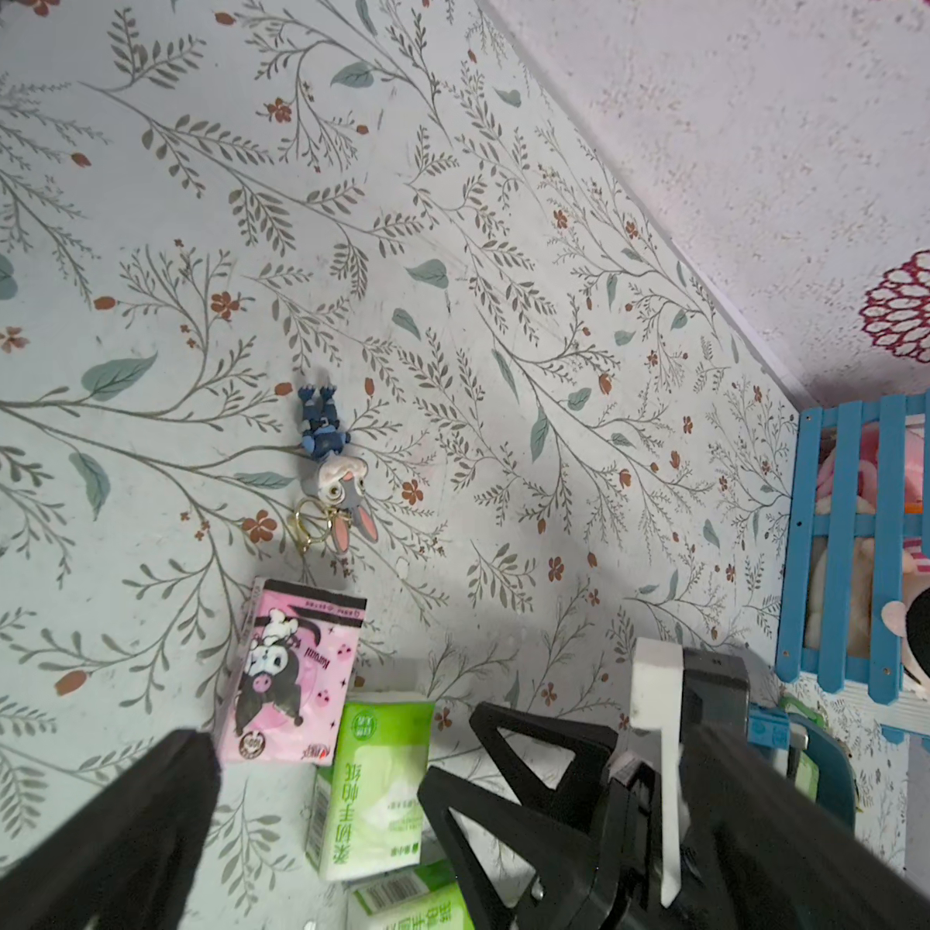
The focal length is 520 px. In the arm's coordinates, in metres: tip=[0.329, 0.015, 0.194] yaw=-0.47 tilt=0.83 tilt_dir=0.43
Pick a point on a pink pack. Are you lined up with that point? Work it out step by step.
Pink pack: at (294, 669)
Going straight down, the gripper lands at: (252, 630)
Error right in the picture ≈ 0.019 m
Error up in the picture ≈ -0.017 m
Picture right, in the arm's axes = (cos(yaw), sin(yaw)) = (cos(-0.47), sin(-0.47)) = (0.892, -0.453)
Picture up, in the arm's axes = (-sin(yaw), cos(yaw)) = (0.453, 0.892)
Move = error right · picture right + error up · picture up = 0.019 · (0.892, -0.453) + (-0.017) · (0.453, 0.892) = (0.009, -0.024) m
Target = tip + move = (0.329, 0.015) + (0.009, -0.024) = (0.338, -0.009) m
Length of the move = √(0.009² + (-0.024)²) = 0.026 m
Lined up (within 0.02 m)? 0.026 ≥ 0.02, so no
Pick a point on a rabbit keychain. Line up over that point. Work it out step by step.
Rabbit keychain: at (332, 468)
Going straight down, the gripper lands at: (252, 630)
Error right in the picture ≈ 0.034 m
Error up in the picture ≈ 0.071 m
Picture right, in the arm's axes = (cos(yaw), sin(yaw)) = (cos(-0.47), sin(-0.47)) = (0.892, -0.453)
Picture up, in the arm's axes = (-sin(yaw), cos(yaw)) = (0.453, 0.892)
Move = error right · picture right + error up · picture up = 0.034 · (0.892, -0.453) + 0.071 · (0.453, 0.892) = (0.062, 0.048) m
Target = tip + move = (0.329, 0.015) + (0.062, 0.048) = (0.391, 0.063) m
Length of the move = √(0.062² + 0.048²) = 0.078 m
Lined up before the move (within 0.02 m)? 0.078 ≥ 0.02, so no
